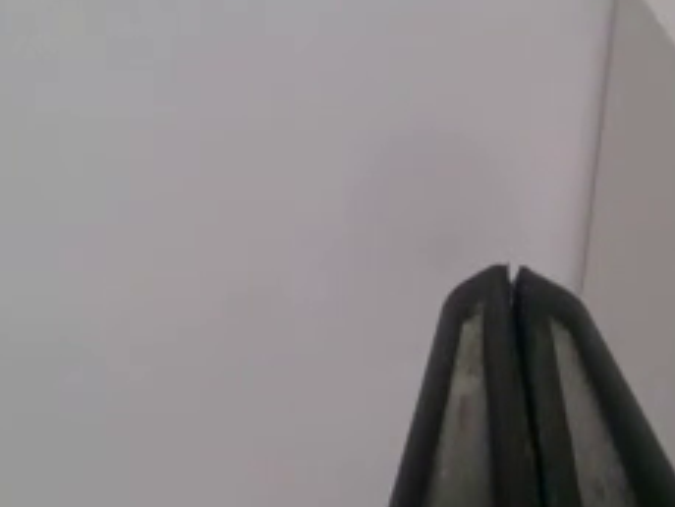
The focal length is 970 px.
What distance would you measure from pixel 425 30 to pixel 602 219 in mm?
178

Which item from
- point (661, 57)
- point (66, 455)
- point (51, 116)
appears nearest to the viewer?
point (661, 57)

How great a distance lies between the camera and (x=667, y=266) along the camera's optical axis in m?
0.522

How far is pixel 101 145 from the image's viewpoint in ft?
2.248

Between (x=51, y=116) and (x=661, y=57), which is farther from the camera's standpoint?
(x=51, y=116)

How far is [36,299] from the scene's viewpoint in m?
0.754

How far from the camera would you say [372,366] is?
795mm

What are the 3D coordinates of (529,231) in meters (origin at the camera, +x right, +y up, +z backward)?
(0.145, 0.017, -0.724)

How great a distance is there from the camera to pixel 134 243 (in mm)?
727

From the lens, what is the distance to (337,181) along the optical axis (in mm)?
702

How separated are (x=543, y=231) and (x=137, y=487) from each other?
432mm

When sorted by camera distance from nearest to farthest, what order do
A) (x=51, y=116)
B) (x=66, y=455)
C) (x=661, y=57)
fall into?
(x=661, y=57) < (x=51, y=116) < (x=66, y=455)

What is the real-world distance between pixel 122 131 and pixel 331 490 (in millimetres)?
386

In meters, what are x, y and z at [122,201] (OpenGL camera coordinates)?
(-0.153, 0.035, -0.709)

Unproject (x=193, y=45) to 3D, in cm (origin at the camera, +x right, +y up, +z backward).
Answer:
(-9.3, 13.4, -64.8)

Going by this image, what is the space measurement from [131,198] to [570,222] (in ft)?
1.062

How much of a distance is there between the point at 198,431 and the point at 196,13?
0.364 m

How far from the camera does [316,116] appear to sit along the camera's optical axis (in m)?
0.676

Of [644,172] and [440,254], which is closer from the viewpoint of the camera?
[644,172]

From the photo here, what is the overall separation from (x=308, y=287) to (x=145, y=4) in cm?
23.8

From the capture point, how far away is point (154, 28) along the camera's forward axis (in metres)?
0.642

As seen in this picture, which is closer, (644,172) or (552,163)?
(644,172)

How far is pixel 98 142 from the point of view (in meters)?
0.684
